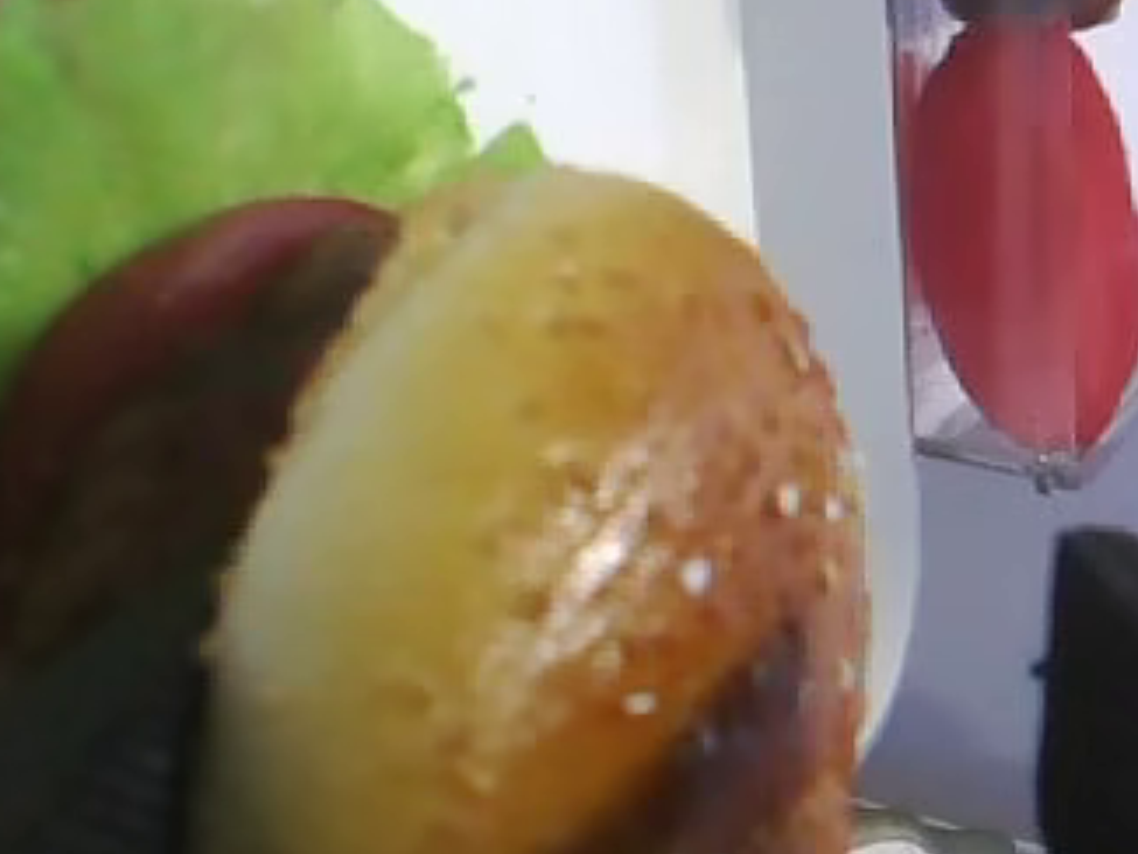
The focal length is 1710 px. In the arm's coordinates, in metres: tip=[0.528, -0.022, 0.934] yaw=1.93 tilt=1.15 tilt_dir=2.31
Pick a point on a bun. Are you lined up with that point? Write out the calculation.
Bun: pixel (544, 687)
Going straight down, the gripper lands at: (667, 720)
Error right in the image ≈ -0.026 m
Error up in the image ≈ 0.009 m
Image right, in the arm's axes = (cos(yaw), sin(yaw)) = (cos(1.93), sin(1.93)) = (-0.352, 0.936)
Image up, in the arm's axes = (-sin(yaw), cos(yaw)) = (-0.936, -0.352)
Move = error right × image right + error up × image up = -0.026 × (-0.352, 0.936) + 0.009 × (-0.936, -0.352) = (0.001, -0.028) m
Target = tip + move = (0.528, -0.022) + (0.001, -0.028) = (0.529, -0.050) m
Length of the move = √(0.001² + (-0.028)²) = 0.028 m
Lined up (within 0.02 m)? 0.028 ≥ 0.02, so no
